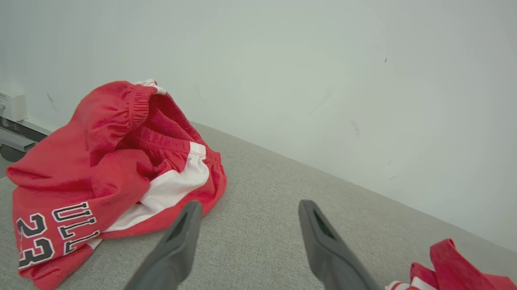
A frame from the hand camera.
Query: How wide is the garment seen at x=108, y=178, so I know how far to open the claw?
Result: The garment seen at x=108, y=178: about 0.190 m.
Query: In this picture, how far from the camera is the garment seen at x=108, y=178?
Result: I'd estimate 0.186 m.
